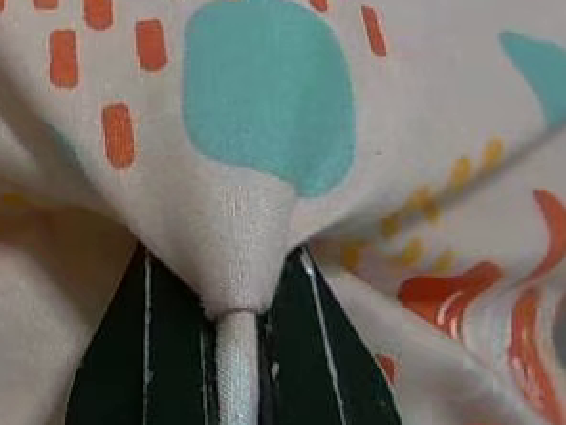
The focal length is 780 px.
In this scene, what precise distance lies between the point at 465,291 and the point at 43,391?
0.073 m

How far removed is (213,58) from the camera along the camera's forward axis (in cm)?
9.1

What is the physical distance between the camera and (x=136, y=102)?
88mm

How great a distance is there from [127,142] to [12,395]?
1.54 inches

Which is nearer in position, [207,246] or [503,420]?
[207,246]

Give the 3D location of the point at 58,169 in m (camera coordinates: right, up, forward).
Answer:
(-0.028, 0.005, 0.093)

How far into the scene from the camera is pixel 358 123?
0.334 feet

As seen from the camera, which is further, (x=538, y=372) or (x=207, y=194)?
(x=538, y=372)

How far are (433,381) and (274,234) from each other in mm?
56

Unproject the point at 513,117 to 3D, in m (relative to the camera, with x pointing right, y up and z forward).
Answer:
(0.038, 0.016, 0.135)

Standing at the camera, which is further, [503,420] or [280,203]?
[503,420]

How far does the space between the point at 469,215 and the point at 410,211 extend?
2.2 cm

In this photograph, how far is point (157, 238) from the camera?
8.3cm

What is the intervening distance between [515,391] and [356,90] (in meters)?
0.063

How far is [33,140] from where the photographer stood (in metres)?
0.093

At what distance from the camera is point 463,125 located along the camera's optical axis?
124mm

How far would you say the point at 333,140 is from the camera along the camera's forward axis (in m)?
0.096

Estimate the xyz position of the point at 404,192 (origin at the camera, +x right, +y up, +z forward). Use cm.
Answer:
(1.6, 0.3, 10.8)

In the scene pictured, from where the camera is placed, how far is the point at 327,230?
0.309 ft

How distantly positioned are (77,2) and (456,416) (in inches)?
3.45

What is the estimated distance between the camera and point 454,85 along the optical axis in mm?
126
